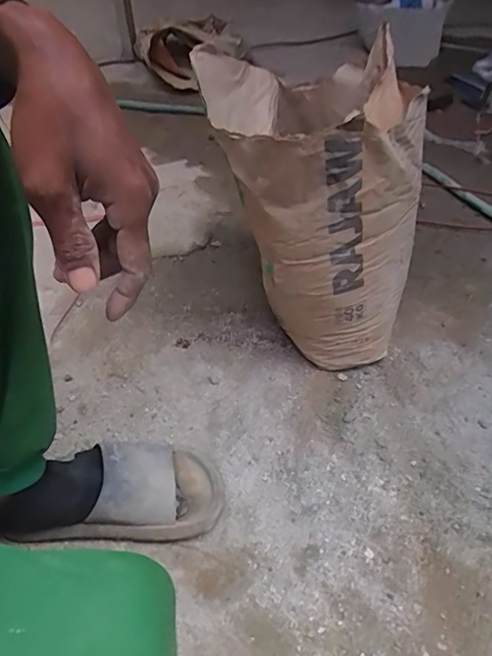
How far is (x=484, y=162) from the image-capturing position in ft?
4.17

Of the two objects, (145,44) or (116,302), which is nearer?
(116,302)

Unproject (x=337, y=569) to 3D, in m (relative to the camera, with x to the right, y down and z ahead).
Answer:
(0.108, 0.283, 0.578)

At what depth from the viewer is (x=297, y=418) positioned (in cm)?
71.7

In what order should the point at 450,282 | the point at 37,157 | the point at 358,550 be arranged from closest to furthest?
the point at 37,157, the point at 358,550, the point at 450,282

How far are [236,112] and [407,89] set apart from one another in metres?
0.24

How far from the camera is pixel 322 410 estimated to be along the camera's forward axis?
2.377ft

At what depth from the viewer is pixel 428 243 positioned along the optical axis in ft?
3.37

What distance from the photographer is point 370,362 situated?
0.77 m

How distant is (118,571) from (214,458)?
1.022 feet

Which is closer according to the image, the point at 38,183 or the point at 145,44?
the point at 38,183

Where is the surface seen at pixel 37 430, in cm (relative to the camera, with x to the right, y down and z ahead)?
(-21.7, 10.7, 51.2)

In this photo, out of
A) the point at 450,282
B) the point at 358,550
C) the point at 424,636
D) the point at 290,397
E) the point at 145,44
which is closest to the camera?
the point at 424,636

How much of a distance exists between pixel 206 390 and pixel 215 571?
258 mm

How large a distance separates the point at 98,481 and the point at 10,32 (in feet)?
1.48

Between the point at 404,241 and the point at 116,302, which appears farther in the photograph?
the point at 404,241

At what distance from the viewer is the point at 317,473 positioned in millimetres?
658

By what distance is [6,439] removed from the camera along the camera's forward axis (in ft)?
1.60

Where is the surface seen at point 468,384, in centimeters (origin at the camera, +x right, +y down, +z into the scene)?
(34.6, 8.7, 76.4)

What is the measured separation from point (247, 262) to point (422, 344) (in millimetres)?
335

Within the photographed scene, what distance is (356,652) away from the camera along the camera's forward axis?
523 millimetres

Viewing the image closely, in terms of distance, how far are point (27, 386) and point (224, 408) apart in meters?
0.31

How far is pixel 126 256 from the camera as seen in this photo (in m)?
0.33
